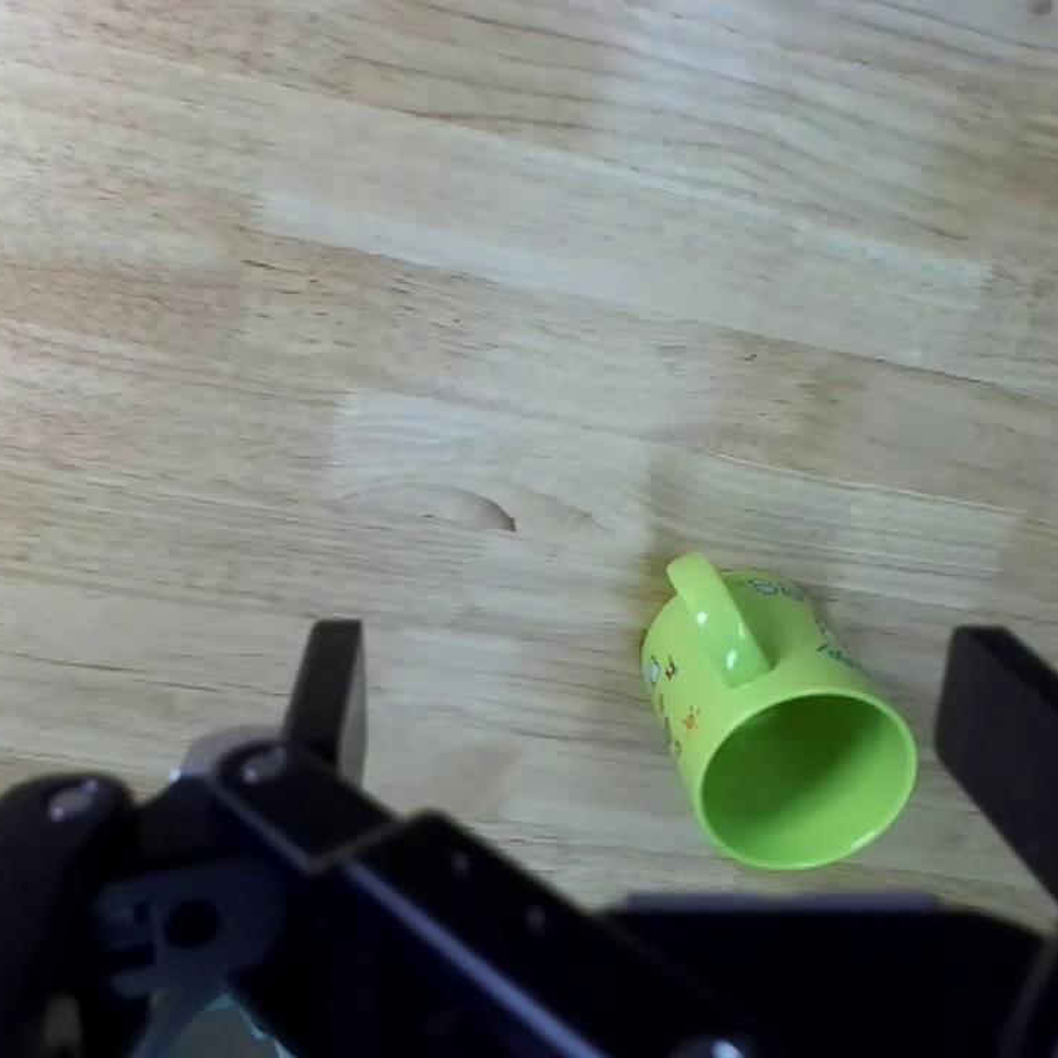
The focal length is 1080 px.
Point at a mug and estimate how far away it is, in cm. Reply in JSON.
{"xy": [786, 736], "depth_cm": 47.9}
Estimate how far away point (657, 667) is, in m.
0.460
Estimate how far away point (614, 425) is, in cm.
43.9
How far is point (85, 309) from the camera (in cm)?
40.5
